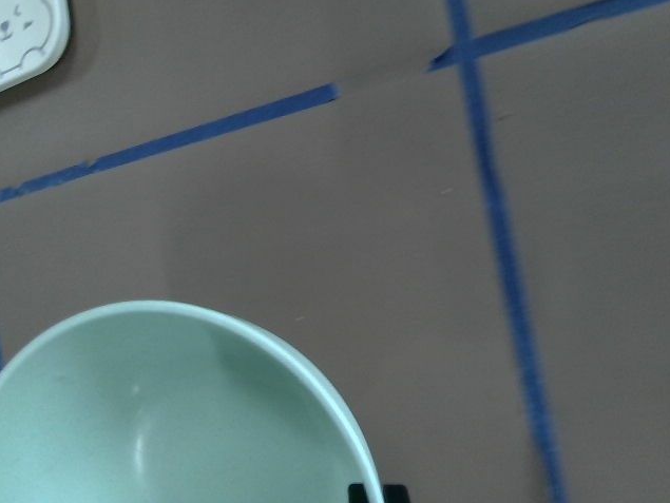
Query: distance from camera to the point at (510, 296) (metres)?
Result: Roughly 0.244 metres from the viewpoint.
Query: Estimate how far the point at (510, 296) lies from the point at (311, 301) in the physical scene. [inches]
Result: Around 4.3 inches, point to point.
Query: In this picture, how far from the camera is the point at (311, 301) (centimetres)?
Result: 28.5 centimetres, roughly.
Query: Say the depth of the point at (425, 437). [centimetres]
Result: That's 26.2 centimetres.
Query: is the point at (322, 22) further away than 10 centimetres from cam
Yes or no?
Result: yes
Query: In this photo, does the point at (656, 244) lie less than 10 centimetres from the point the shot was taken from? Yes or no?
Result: no
